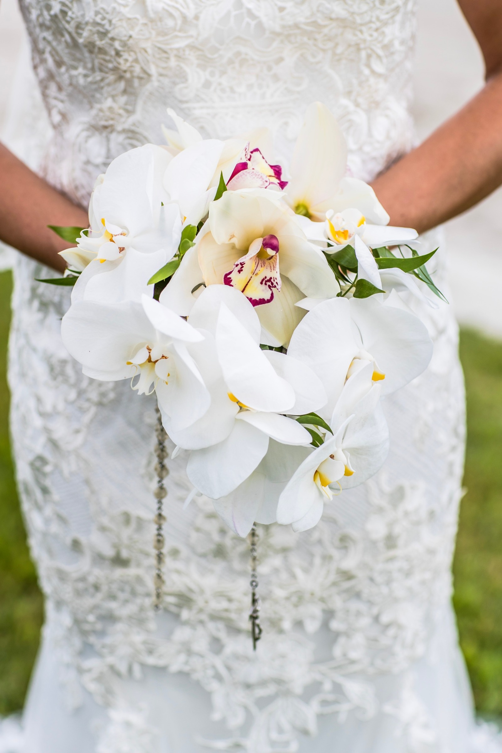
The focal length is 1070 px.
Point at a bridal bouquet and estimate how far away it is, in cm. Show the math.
Pixel: (251, 314)
Endpoints: (169, 112), (338, 492)
Apparent size = sqrt((338 - 169)**2 + (492 - 112)**2) = 416 px
Actual size ~ 26.1 cm
Depth = focal length * actual size / apparent size = 1070 * 26.1 / 416 = 67.1 cm
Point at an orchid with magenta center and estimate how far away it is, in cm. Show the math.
Pixel: (253, 262)
Endpoints: (196, 241), (336, 292)
Apparent size = sqrt((336 - 196)**2 + (292 - 241)**2) = 149 px
Actual size ~ 9.4 cm
Depth = focal length * actual size / apparent size = 1070 * 9.4 / 149 = 67.5 cm
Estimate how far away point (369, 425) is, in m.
0.669
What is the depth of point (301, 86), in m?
0.974
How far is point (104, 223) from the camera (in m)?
0.693
